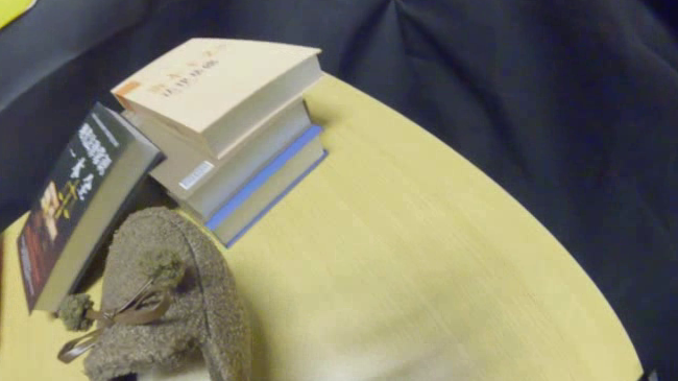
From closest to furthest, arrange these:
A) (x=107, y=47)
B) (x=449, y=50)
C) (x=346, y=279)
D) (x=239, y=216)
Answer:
1. (x=346, y=279)
2. (x=239, y=216)
3. (x=107, y=47)
4. (x=449, y=50)

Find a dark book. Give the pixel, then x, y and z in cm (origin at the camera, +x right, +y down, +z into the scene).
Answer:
(80,203), at (-26.6, 0.6, 27.7)

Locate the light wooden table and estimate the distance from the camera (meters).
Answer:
(444, 308), 0.251 meters

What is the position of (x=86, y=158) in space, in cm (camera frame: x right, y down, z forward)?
(-28.4, -5.6, 30.8)

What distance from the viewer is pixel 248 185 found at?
0.335m

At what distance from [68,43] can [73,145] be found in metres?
0.299

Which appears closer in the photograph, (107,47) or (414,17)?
(107,47)

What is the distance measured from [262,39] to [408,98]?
1.462 ft

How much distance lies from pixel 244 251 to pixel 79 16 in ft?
1.896

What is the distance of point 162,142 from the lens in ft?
1.110

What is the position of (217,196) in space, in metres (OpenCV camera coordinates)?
(-0.116, 0.005, 0.310)

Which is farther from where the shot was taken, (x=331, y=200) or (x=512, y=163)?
(x=512, y=163)

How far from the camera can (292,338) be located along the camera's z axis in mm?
250

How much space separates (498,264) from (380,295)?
0.114m

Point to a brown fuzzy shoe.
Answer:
(168, 298)

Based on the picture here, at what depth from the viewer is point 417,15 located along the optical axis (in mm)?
677

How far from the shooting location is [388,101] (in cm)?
92.9

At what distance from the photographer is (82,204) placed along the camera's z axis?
0.274 metres

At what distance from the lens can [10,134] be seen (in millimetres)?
412

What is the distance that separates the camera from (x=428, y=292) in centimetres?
26.4
